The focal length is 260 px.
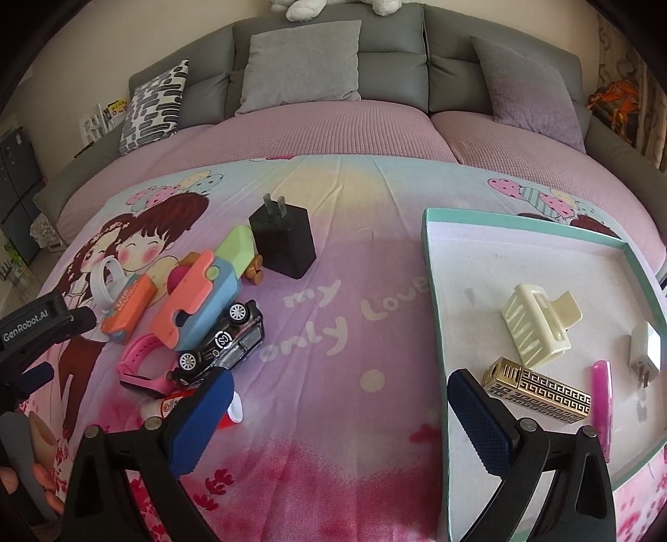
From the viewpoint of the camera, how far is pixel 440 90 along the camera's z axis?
625mm

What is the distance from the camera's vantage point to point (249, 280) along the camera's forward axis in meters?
0.202

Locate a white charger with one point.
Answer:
(645, 346)

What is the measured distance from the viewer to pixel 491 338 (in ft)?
0.486

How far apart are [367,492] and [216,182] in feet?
1.268

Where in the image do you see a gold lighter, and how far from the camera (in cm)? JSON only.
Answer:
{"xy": [537, 390], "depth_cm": 10.4}

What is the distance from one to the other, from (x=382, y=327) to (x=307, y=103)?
2.401 feet

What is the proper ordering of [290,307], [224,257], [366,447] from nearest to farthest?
[366,447] → [224,257] → [290,307]

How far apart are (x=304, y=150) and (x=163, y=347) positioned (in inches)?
14.43

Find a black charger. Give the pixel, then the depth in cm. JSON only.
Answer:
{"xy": [283, 242], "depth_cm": 17.4}

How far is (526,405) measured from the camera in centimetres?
11.3

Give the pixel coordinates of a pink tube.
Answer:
[602, 400]

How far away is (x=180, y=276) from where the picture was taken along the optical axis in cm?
16.6

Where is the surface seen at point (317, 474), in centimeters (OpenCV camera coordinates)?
(-1.1, 9.6, 11.3)

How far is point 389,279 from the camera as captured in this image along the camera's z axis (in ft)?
0.620

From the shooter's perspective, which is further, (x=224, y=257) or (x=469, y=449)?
(x=224, y=257)

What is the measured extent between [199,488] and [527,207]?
1.330 feet

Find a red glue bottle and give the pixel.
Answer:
(166,407)

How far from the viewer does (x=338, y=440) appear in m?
0.125

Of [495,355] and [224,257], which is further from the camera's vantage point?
[224,257]

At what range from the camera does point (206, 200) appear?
0.282 m

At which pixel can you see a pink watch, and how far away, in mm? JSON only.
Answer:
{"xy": [134, 365], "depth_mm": 149}

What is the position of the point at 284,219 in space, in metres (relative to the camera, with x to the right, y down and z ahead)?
(-0.037, -0.052, 0.170)
